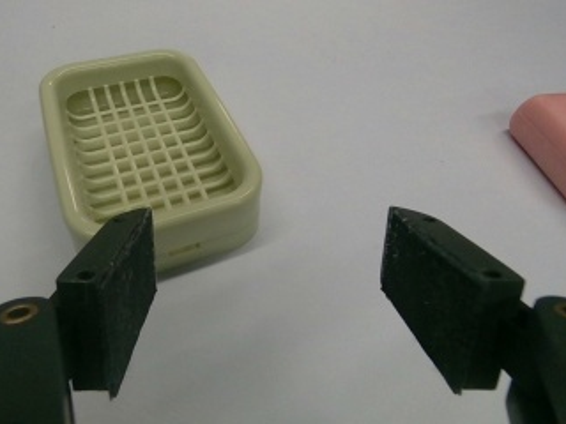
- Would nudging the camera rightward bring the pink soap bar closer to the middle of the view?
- yes
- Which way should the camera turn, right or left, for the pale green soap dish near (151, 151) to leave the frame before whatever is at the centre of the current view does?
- right
